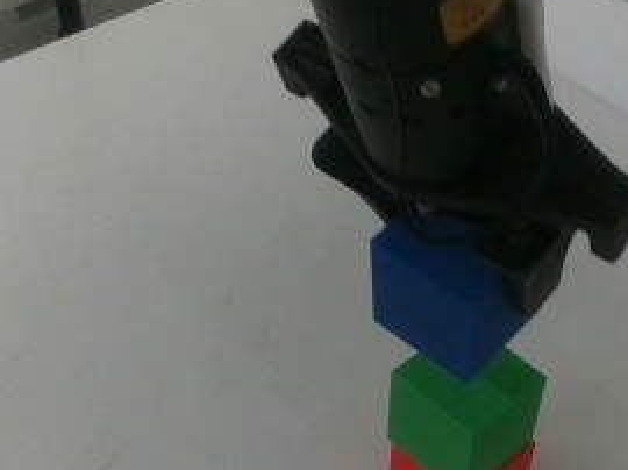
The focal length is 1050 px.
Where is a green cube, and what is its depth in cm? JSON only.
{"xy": [461, 422], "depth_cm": 45.8}
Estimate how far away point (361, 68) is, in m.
0.294
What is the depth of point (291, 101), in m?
0.771
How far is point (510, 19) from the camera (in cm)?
28.5
